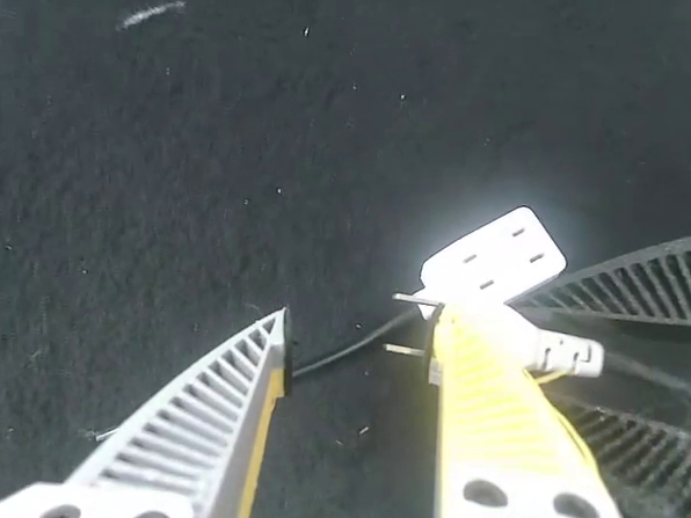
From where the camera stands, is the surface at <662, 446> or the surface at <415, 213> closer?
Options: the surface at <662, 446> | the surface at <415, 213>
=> the surface at <662, 446>
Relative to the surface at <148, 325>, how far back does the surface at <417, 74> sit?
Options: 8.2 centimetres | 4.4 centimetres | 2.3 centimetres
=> 4.4 centimetres
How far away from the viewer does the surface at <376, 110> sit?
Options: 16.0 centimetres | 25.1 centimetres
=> 25.1 centimetres
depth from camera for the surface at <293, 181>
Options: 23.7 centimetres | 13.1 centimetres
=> 23.7 centimetres
